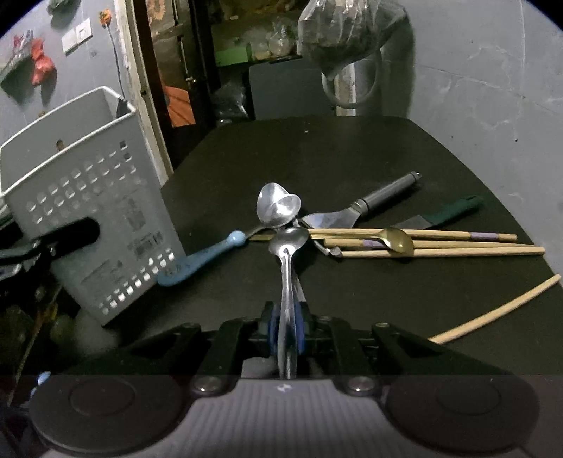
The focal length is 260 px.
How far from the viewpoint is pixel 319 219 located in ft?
0.791

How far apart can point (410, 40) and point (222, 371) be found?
2.207 ft

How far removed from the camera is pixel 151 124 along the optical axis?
838 mm

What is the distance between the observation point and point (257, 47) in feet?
5.235

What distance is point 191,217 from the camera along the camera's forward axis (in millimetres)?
298

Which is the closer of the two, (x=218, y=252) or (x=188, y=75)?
(x=218, y=252)

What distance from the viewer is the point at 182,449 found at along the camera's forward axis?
0.033 metres

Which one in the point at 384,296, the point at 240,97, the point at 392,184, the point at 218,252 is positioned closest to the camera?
the point at 384,296

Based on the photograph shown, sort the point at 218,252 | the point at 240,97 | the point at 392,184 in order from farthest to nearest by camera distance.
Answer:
the point at 240,97 > the point at 392,184 > the point at 218,252

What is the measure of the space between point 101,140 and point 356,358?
0.581ft

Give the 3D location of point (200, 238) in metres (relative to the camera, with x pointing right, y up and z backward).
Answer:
(-0.089, 0.008, -0.263)

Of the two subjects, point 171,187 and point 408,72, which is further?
point 408,72

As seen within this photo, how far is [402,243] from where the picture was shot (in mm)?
203

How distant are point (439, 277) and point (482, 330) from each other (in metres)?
0.060

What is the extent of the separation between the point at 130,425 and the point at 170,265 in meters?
0.189

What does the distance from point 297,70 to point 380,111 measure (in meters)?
0.516

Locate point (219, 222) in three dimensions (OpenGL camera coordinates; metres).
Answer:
(-0.073, 0.026, -0.282)

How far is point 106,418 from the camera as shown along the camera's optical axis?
0.035 meters

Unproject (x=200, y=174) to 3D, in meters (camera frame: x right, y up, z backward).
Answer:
(-0.136, 0.114, -0.393)

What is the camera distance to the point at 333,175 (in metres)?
0.333

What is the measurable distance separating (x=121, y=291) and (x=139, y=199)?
7.6 cm

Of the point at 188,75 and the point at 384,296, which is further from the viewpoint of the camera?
the point at 188,75

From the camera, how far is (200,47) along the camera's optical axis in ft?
4.061
